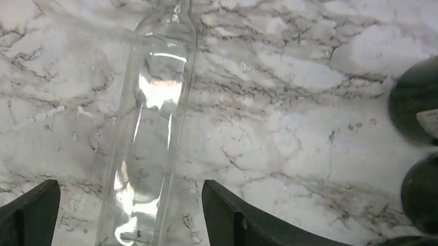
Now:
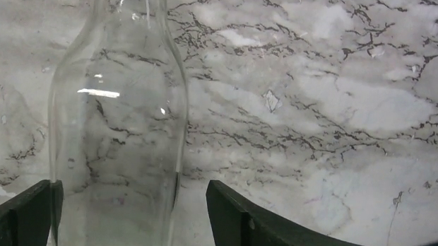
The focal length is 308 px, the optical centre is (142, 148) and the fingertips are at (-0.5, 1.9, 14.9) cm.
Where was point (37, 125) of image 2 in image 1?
[110, 72]
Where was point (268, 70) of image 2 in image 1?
[242, 49]
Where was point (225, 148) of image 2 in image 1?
[216, 93]
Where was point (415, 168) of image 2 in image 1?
[339, 114]
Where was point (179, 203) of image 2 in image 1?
[187, 126]
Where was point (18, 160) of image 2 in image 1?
[95, 92]
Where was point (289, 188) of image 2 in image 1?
[258, 122]
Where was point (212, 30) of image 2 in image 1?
[210, 27]
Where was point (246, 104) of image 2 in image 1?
[229, 67]
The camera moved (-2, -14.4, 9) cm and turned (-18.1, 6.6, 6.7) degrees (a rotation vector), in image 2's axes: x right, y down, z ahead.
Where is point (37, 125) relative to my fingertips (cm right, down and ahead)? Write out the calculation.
In image 1: (110, 72)
Lens distortion: small
Corrected for the turn = (110, 72) rotated by (18.1, -6.6, -6.7) degrees = (49, -40)
Disparity in y = -40 − 125 = -165 px
Pixels from centre = -40 − 148 = -188 px
Depth = (focal length × move down − pixels from centre × move ahead) ÷ disparity = (308 × (-14.4) − (-188) × 9) ÷ (-165) = (-4435.2 − (-1692)) ÷ (-165) = -2743.2 ÷ (-165) = 16.6 cm
Right of the camera = (x − centre x) × depth ÷ focal length = (37 − 142) × 16.6 ÷ 308 = -5.7 cm
Down from the camera = (y − centre y) × depth ÷ focal length = (125 − 148) × 16.6 ÷ 308 = -1.2 cm
Offset = (right, down, depth) − fingertips = (-5.7, -1.2, 16.6) − (-0.5, 1.9, 14.9) = (-5.2, -3.1, 1.7) cm
Would the fingertips close on that exact spot? no
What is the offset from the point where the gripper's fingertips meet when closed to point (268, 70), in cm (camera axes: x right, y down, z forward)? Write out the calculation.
In image 1: (242, 49)
Lens distortion: small
Corrected for the turn = (242, 49) rotated by (18.1, -6.6, -6.7) degrees = (198, -81)
Disparity in y = -81 − 70 = -151 px
Pixels from centre = -81 − 148 = -229 px
Depth = (focal length × move down − pixels from centre × move ahead) ÷ disparity = (308 × (-14.4) − (-229) × 9) ÷ (-151) = (-4435.2 − (-2061)) ÷ (-151) = -2374.2 ÷ (-151) = 15.7 cm
Right of the camera = (x − centre x) × depth ÷ focal length = (268 − 142) × 15.7 ÷ 308 = 6.4 cm
Down from the camera = (y − centre y) × depth ÷ focal length = (70 − 148) × 15.7 ÷ 308 = -4.0 cm
Offset = (right, down, depth) − fingertips = (6.4, -4.0, 15.7) − (-0.5, 1.9, 14.9) = (6.9, -5.9, 0.8) cm
Would the fingertips close on that exact spot? no
